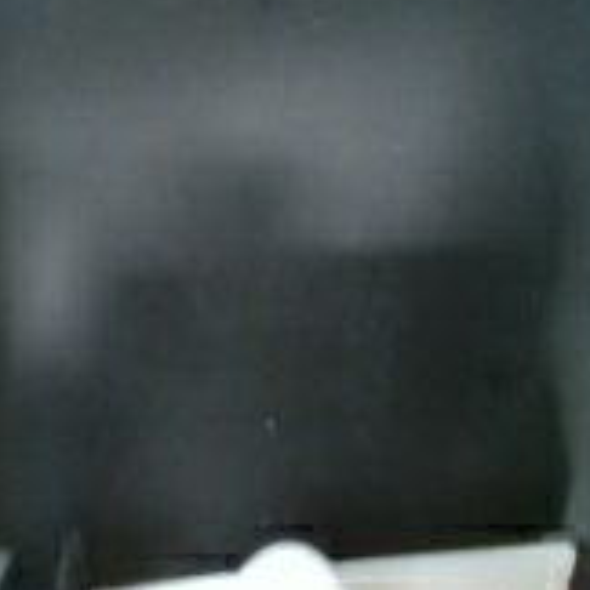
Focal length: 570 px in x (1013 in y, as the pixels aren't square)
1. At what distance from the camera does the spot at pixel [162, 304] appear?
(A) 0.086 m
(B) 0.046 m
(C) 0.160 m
A
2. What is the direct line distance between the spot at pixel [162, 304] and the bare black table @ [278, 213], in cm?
1.9 cm
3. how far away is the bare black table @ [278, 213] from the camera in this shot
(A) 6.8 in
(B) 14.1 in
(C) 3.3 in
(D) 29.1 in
C
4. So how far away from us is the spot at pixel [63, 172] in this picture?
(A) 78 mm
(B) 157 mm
A
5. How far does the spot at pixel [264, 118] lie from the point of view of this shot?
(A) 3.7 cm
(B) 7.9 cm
B
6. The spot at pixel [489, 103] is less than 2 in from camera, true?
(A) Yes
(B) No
B
